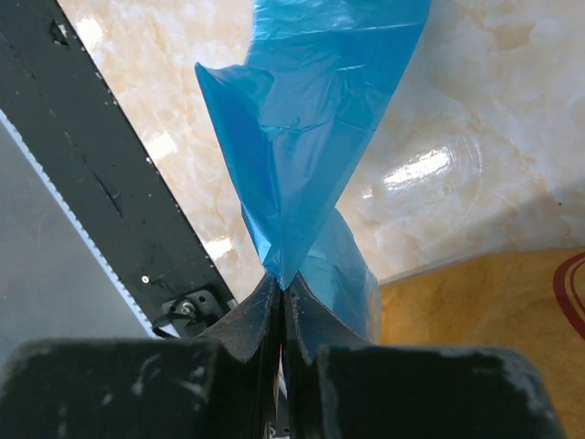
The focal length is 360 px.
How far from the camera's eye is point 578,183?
0.755ft

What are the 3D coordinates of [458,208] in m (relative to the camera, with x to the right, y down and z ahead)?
(0.120, -0.011, 0.258)

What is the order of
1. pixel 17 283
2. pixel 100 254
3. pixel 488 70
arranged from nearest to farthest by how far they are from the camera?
pixel 488 70
pixel 100 254
pixel 17 283

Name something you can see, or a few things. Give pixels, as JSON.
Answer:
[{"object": "trash bag", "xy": [306, 137]}]

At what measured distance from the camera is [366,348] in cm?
3.3

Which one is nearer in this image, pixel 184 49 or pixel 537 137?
pixel 537 137

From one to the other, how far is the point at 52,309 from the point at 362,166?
1.349 feet

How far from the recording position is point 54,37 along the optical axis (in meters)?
0.29

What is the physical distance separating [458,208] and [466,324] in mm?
82

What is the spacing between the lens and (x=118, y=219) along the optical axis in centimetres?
34.5

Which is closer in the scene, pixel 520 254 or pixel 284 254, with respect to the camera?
pixel 284 254

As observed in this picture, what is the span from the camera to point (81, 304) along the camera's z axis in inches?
16.31

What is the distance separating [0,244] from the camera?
0.41m

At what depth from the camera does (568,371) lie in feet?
0.52

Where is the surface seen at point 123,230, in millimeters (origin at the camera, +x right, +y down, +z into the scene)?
(-165, 8, 350)

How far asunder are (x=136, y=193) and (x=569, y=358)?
331 mm

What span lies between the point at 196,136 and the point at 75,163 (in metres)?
0.13

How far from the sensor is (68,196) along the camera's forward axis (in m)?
0.35
